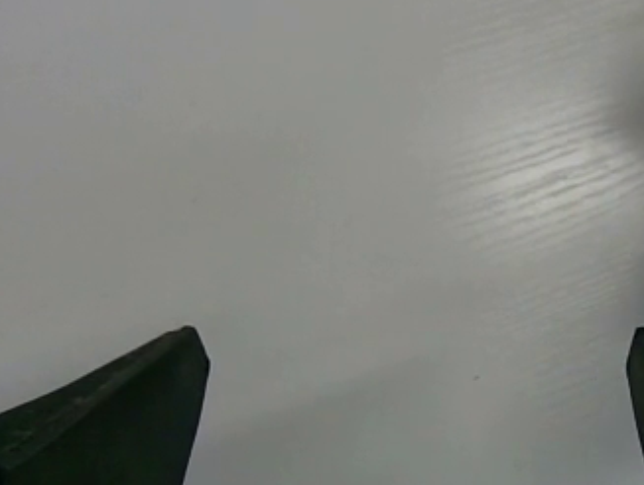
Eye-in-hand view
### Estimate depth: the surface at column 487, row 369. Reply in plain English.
It's roughly 30.7 cm from the lens.

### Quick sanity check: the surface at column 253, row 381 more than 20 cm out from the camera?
yep

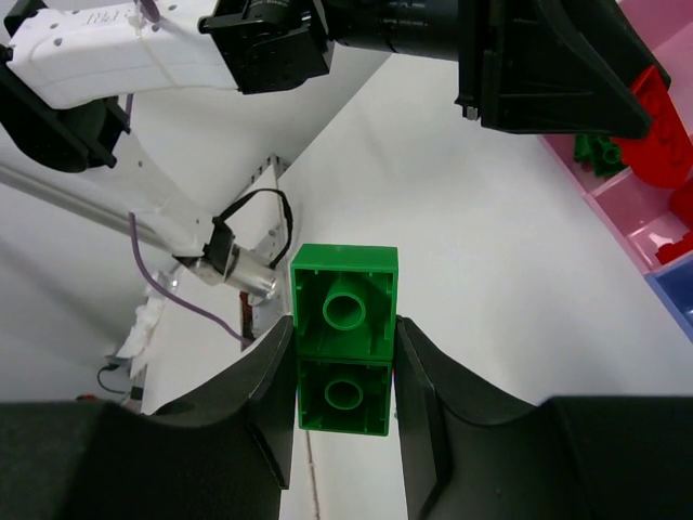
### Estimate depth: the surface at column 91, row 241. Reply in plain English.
It's roughly 104.9 cm from the lens.

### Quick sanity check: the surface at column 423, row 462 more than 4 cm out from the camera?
yep

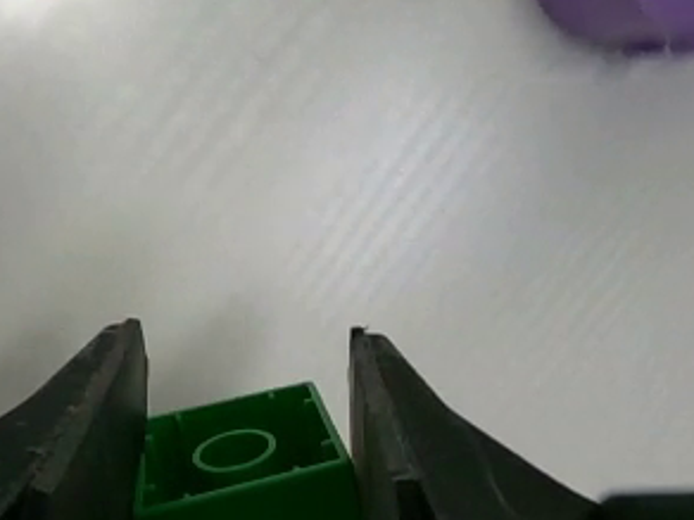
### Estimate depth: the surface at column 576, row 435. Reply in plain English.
It's roughly 23.9 cm from the lens.

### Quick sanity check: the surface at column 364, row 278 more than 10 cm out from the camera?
yep

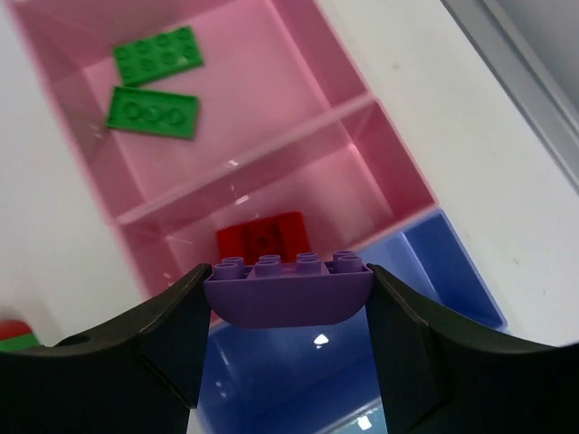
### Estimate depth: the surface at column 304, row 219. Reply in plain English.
It's roughly 26.3 cm from the lens.

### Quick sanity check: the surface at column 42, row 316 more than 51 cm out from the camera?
nope

